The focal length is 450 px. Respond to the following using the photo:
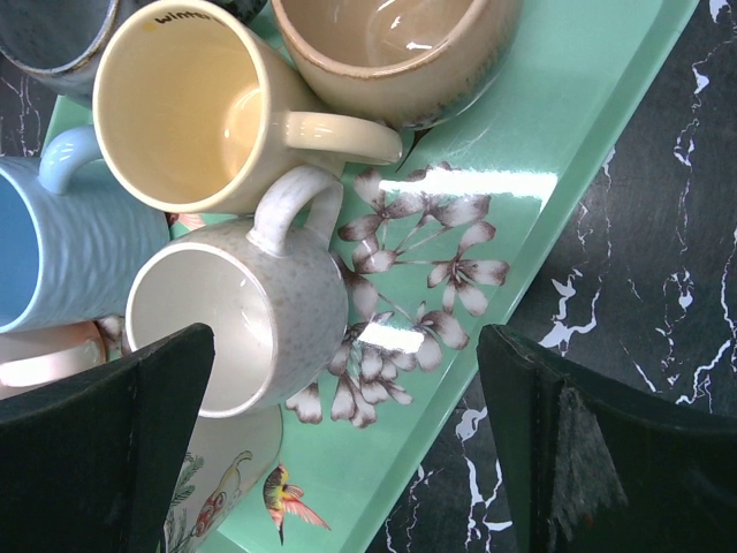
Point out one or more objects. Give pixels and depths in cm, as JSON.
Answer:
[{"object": "yellow cup", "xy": [184, 110], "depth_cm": 22.4}, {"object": "off-white cup", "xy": [242, 323], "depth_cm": 27.2}]

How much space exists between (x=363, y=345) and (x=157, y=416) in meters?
0.170

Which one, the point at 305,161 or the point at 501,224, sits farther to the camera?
the point at 501,224

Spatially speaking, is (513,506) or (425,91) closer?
(513,506)

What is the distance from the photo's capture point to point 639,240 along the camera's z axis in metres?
0.227

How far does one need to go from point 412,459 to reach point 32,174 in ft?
0.818

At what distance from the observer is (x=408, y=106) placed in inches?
7.05

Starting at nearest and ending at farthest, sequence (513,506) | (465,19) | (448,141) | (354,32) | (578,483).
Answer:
(578,483) → (513,506) → (465,19) → (354,32) → (448,141)

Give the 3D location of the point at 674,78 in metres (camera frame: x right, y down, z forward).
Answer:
(0.146, -0.097, 0.214)

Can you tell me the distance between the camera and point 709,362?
226 mm

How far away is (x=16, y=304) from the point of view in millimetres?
255

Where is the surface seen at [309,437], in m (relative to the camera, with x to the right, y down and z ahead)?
(-0.038, 0.100, 0.288)

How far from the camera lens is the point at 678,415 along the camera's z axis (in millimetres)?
71

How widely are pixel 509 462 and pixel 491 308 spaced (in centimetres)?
13.4

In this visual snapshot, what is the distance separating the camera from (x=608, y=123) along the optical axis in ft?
0.699

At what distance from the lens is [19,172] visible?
8.54 inches

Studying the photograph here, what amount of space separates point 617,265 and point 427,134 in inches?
4.74

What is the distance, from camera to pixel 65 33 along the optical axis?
9.35 inches
